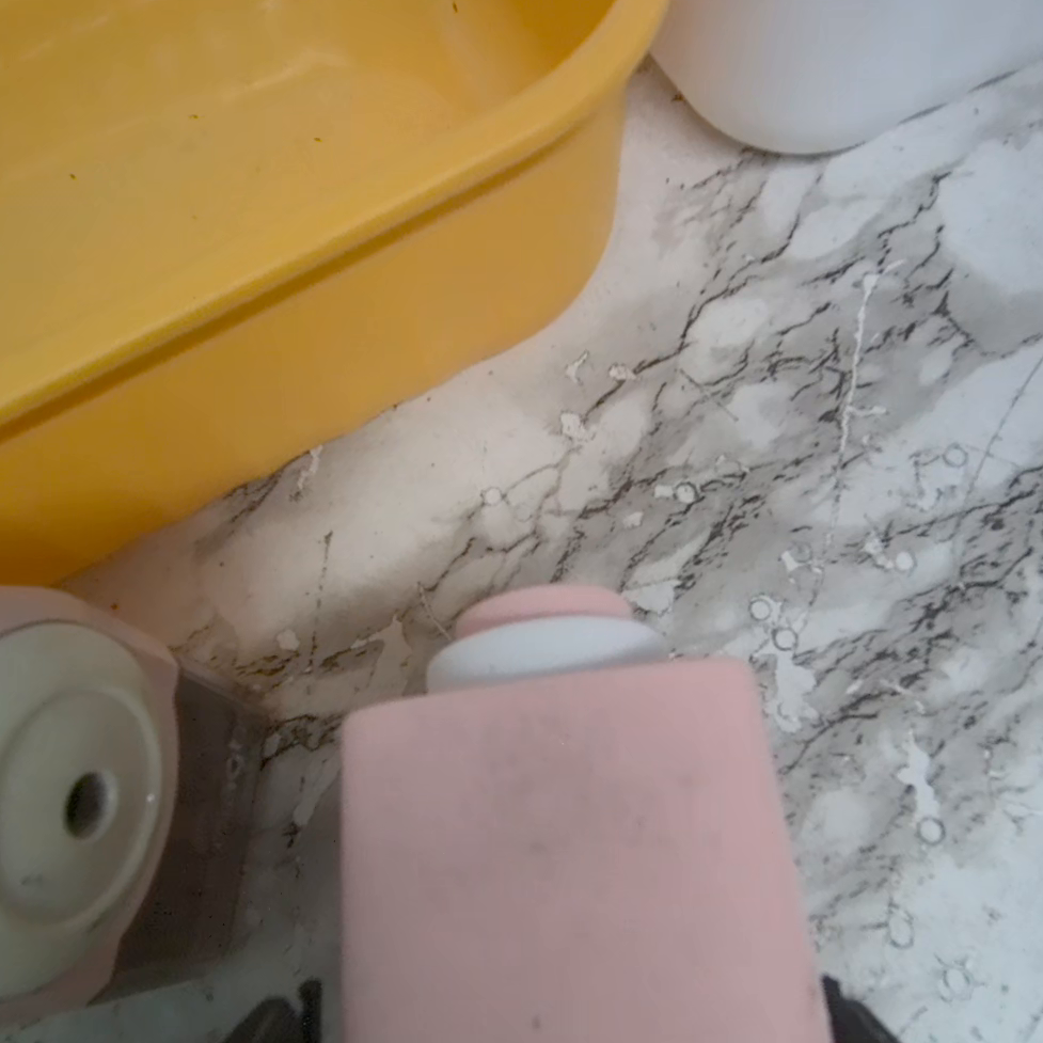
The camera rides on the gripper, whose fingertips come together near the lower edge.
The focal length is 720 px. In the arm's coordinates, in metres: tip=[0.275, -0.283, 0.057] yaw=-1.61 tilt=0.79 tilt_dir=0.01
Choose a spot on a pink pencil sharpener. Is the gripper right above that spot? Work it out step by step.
Pink pencil sharpener: at (562, 863)
Going straight down, the gripper lands at: (545, 1031)
Offset right in the image: about 0.004 m
Offset up in the image: about 0.019 m
Image right, in the arm's axes = (cos(yaw), sin(yaw)) = (cos(-1.61), sin(-1.61)) = (-0.039, -0.999)
Image up, in the arm's axes = (-sin(yaw), cos(yaw)) = (0.999, -0.039)
Move = offset right * image right + offset up * image up = 0.004 * (-0.039, -0.999) + 0.019 * (0.999, -0.039) = (0.019, -0.005) m
Goal = tip + move = (0.275, -0.283) + (0.019, -0.005) = (0.294, -0.288) m
Distance to move = sqrt(0.019^2 + (-0.005)^2) = 0.01965 m
Lined up (within 0.02 m)? 0.01965 < 0.02, so yes
